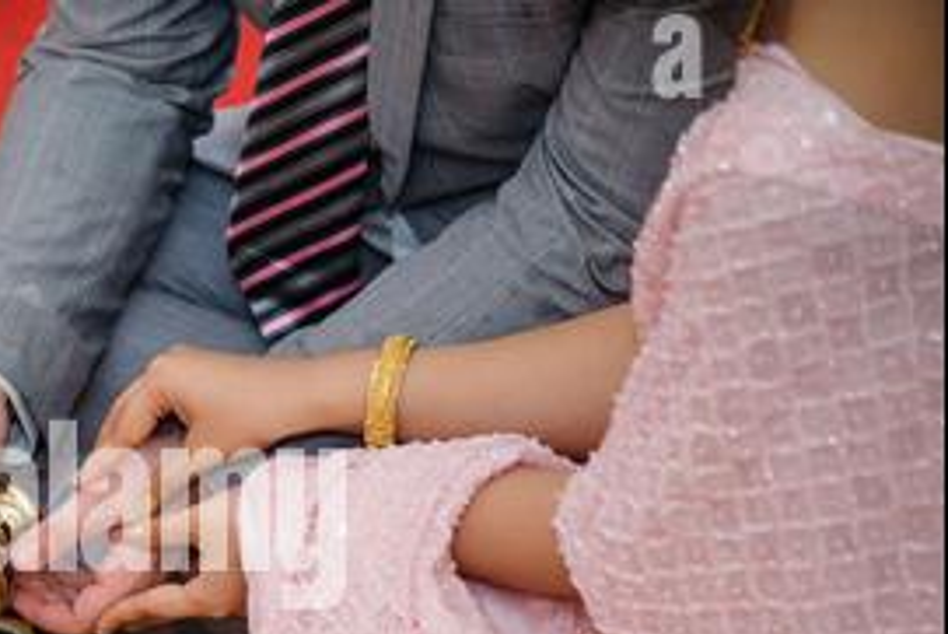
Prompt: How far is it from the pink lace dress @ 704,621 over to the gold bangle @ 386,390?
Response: 267 millimetres or so.

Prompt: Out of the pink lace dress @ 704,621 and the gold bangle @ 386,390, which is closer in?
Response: The pink lace dress.

